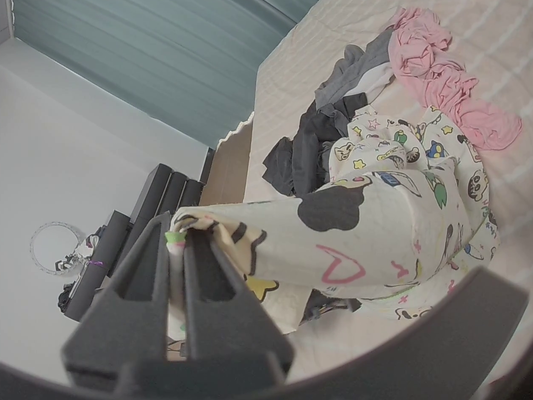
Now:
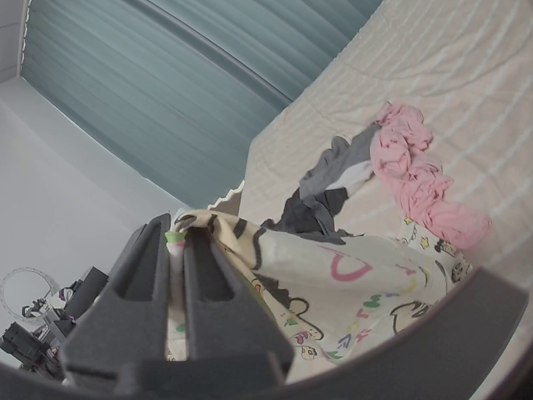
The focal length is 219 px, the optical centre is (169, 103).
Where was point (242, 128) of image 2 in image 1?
[247, 56]
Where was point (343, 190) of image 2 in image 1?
[362, 96]
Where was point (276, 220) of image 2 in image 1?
[292, 136]
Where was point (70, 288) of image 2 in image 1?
[96, 235]
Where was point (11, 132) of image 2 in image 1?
[15, 95]
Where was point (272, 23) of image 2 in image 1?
out of view
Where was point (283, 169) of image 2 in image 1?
[294, 87]
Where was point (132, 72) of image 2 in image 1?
[128, 10]
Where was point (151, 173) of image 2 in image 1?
[159, 112]
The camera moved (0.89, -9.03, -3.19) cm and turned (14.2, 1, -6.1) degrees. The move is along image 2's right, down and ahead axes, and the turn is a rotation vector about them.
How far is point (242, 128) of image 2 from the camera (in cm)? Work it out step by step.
In image 1: (247, 56)
Lens distortion: small
With the camera's turn undone = (247, 56) rotated by (-14.2, -1, 6.1) degrees = (243, 119)
Shift in y = 119 - 128 = -9 px, too small to triangulate
Depth by eye ≈ 169.8 cm
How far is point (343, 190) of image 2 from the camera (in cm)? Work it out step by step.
In image 1: (362, 96)
Lens distortion: too large to triangulate
Depth by eye ≈ 47.2 cm
